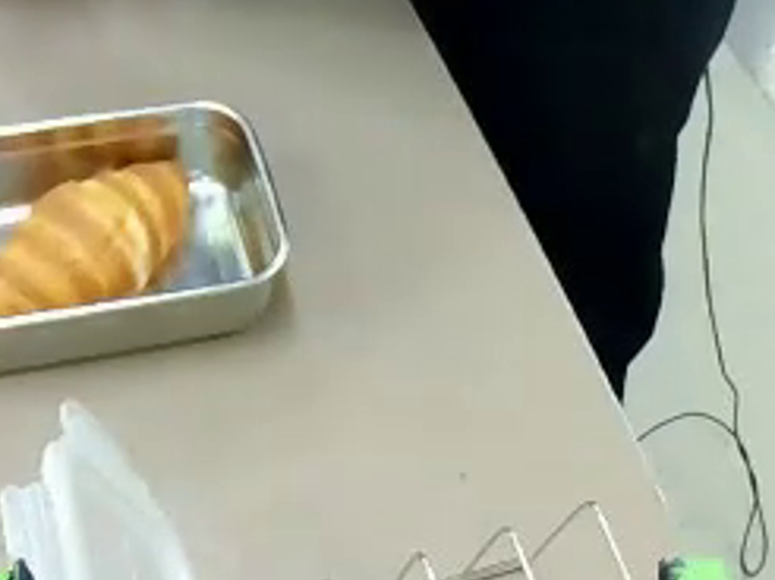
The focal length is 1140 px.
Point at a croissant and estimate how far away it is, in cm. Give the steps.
Pixel: (99, 237)
Edges: (62, 183), (86, 301)
Size in the image = sqrt((86 - 62)^2 + (301 - 183)^2) = 120 px
True size: about 6.4 cm
Distance = focal length * true size / size in the image = 1140 * 6.4 / 120 = 60.8 cm
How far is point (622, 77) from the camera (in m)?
0.803
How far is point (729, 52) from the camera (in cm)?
213.6
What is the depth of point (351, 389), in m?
0.572
